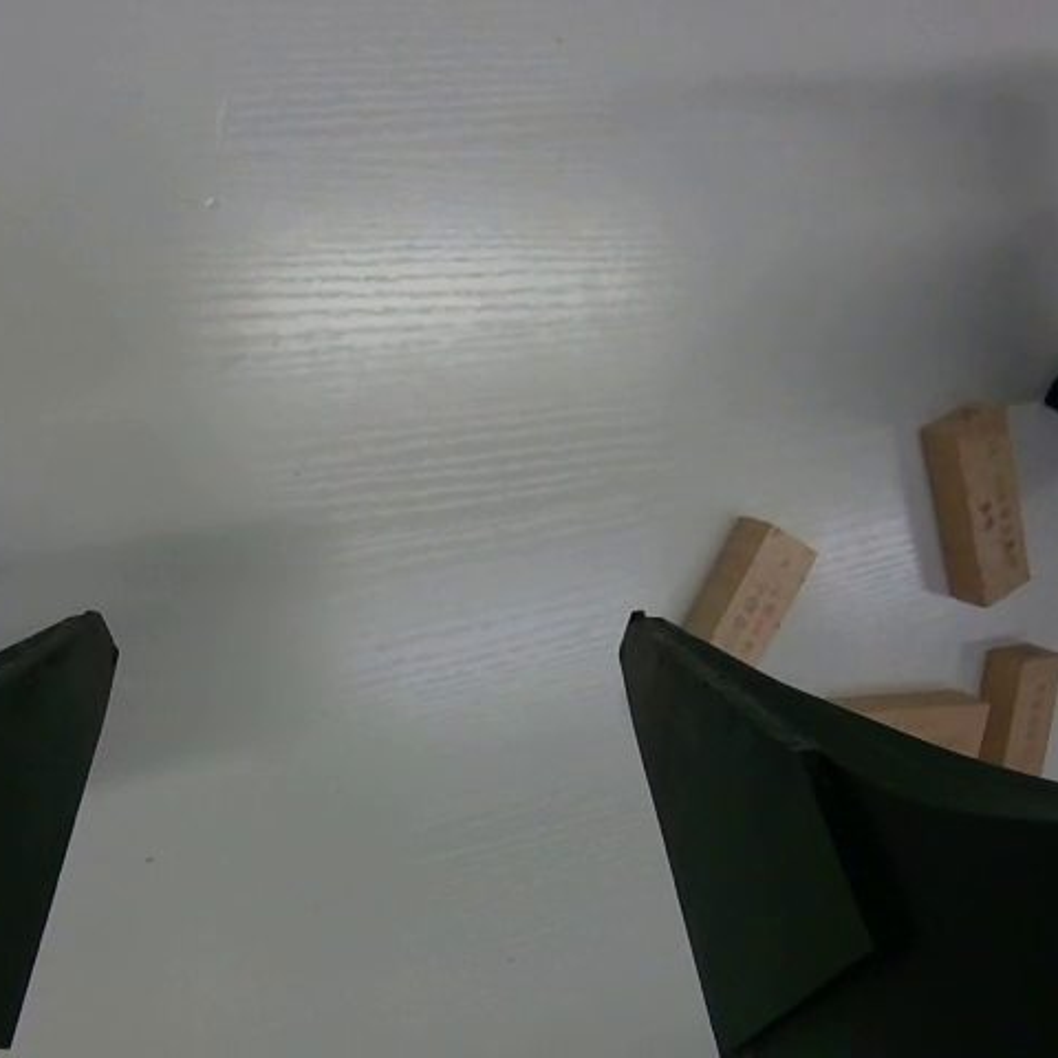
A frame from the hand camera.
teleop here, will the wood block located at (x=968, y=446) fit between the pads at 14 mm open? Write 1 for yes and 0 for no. 0
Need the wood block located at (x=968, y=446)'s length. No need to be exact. Around 73 mm, longest side.
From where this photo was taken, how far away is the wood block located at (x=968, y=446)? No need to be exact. Maybe 308 mm.
